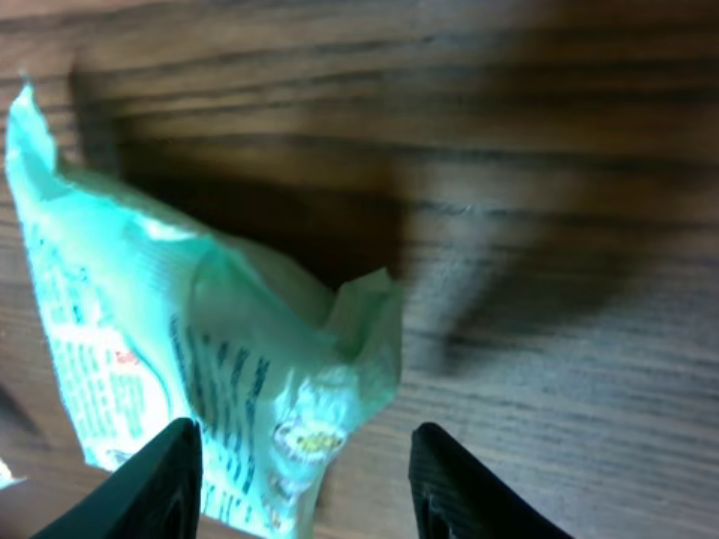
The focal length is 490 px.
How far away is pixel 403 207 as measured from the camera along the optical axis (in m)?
0.08

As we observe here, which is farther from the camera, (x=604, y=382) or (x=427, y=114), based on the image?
(x=604, y=382)

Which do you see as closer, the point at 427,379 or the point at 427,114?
the point at 427,114

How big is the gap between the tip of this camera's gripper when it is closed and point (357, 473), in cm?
4.8

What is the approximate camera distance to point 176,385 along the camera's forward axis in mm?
94

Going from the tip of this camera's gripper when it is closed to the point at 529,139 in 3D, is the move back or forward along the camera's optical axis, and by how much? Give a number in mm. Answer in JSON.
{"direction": "back", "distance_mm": 24}

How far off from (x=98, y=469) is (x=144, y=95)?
0.18 meters

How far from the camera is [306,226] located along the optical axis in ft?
0.30

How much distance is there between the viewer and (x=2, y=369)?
17.0 cm

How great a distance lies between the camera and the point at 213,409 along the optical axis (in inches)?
3.63

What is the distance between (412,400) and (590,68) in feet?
0.24

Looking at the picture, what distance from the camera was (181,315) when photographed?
87 mm

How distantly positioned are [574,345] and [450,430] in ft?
0.12

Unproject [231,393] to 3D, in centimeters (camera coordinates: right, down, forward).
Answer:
(-2.4, 2.3, 8.9)

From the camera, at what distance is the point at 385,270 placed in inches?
3.58

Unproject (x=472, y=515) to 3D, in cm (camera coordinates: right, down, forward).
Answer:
(1.4, 3.1, 6.4)

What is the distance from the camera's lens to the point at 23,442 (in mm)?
209

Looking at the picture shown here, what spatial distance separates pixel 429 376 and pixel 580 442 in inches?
1.28

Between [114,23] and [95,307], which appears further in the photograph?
[95,307]

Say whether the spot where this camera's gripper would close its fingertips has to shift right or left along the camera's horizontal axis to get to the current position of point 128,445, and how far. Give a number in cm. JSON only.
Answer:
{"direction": "left", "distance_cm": 4.8}

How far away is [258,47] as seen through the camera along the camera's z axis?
7.3cm

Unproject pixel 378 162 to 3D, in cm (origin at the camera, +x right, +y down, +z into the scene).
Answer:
(0.3, -1.7, 7.9)

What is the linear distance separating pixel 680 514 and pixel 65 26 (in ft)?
0.50

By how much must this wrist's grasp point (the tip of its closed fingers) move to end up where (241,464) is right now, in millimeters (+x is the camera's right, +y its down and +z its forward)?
(-14, 5, 3)

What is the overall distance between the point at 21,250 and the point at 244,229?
73mm
